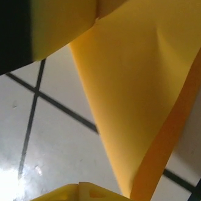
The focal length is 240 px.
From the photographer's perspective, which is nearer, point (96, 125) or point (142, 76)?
point (142, 76)

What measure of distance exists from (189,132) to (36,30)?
7.1 cm

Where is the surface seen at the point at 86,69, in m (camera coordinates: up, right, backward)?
(0.015, -0.007, -0.120)

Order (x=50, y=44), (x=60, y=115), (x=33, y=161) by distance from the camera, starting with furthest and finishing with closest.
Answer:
(x=33, y=161), (x=60, y=115), (x=50, y=44)

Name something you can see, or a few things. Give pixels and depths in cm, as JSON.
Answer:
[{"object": "sheet", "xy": [152, 81], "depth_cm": 10.2}]

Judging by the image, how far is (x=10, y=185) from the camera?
17.7cm

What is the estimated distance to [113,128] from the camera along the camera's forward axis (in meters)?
0.12

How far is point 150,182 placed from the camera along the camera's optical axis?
108 mm

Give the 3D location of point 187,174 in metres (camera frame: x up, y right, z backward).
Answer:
(-0.031, 0.035, -0.102)

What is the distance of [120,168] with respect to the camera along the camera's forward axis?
0.376ft

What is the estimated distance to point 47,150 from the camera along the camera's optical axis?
0.15 metres

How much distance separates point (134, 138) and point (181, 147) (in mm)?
19

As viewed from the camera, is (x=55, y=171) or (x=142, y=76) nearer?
(x=142, y=76)

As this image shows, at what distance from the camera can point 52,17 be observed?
0.09 metres

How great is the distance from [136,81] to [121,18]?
0.03 m

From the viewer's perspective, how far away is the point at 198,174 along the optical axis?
0.326 feet

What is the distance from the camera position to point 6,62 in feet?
0.29

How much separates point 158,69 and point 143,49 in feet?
0.03
